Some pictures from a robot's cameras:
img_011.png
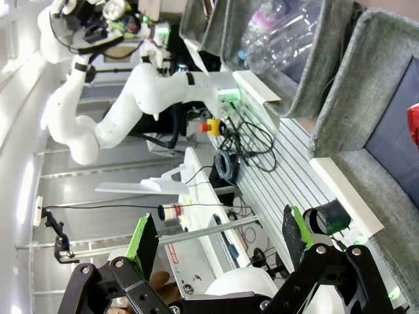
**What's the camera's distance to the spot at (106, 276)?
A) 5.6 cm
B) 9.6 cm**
B)

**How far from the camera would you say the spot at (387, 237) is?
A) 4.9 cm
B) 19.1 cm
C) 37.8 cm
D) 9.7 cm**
B)

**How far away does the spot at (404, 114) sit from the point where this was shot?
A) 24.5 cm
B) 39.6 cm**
A)

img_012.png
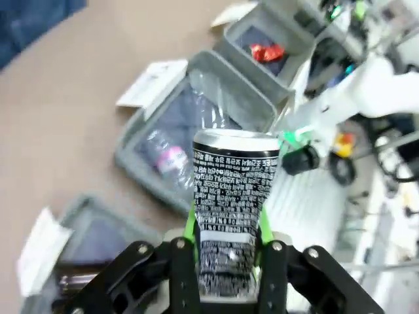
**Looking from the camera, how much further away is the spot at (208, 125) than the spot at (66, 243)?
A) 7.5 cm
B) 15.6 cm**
B)

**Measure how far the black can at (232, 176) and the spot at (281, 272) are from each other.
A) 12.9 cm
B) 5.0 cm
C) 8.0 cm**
B)

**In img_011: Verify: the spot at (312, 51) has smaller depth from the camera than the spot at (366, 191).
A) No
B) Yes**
A)

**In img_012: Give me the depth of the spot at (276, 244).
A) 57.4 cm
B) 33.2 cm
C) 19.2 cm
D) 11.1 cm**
D)

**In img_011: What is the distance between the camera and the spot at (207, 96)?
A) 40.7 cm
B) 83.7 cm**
B)

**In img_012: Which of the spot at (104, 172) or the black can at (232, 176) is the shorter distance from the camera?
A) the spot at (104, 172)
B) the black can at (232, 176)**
B)

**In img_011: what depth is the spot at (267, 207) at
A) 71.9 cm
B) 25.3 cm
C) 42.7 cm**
A)

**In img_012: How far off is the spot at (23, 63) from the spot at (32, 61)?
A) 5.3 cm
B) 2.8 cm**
B)

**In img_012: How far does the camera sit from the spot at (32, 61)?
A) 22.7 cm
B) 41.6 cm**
B)

